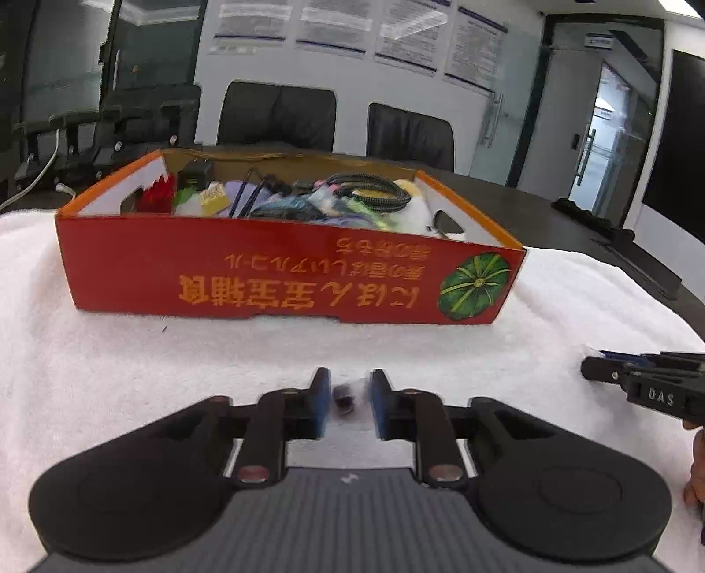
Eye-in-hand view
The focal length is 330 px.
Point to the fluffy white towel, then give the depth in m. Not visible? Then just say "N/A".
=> [132, 375], 0.148 m
